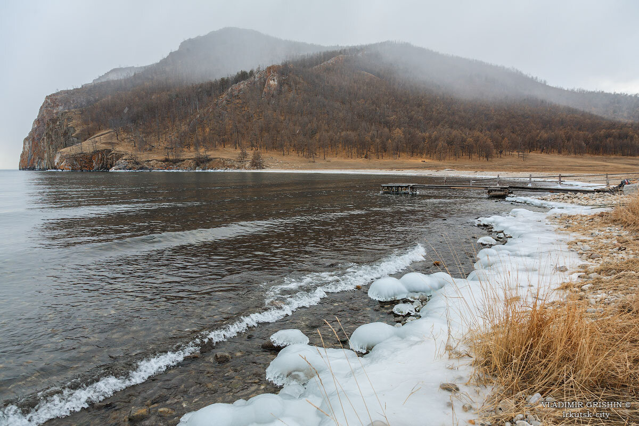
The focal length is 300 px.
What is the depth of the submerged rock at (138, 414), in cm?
396.7
